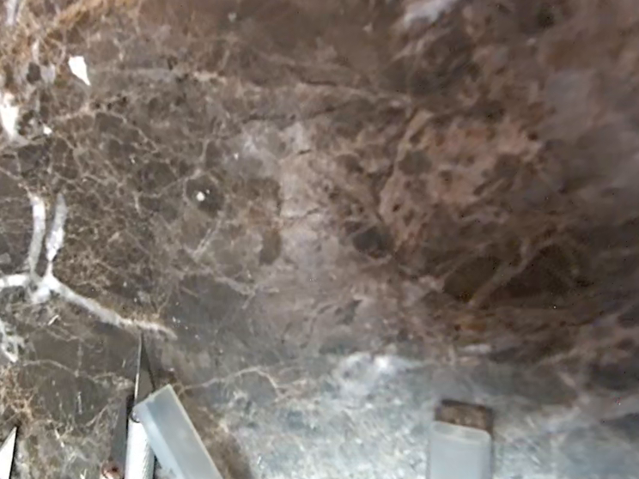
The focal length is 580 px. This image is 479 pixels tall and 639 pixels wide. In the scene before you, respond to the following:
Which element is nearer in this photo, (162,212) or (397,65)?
(397,65)

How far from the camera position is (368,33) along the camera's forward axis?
0.397 feet

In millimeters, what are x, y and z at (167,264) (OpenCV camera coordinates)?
(-41, 6, 147)

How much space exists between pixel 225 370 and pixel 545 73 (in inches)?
3.66

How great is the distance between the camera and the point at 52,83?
149 millimetres

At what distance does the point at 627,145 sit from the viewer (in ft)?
0.366

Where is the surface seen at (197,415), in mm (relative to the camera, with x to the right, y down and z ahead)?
(-34, 44, 153)

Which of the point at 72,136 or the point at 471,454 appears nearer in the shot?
the point at 471,454

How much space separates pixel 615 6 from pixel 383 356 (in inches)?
2.90

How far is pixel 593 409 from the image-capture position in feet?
0.397

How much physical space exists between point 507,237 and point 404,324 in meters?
0.026

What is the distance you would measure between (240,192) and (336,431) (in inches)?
2.25

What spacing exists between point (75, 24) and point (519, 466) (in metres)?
0.142

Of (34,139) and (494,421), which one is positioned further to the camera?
(34,139)

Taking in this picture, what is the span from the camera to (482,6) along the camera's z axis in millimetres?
114

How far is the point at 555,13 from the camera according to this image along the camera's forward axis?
0.111m

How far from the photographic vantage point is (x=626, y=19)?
10.8cm

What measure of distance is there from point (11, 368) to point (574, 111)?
6.64 inches

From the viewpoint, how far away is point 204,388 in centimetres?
15.0

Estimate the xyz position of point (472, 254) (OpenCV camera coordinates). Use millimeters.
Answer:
(29, 3, 123)

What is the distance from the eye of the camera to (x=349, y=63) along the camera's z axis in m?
0.123
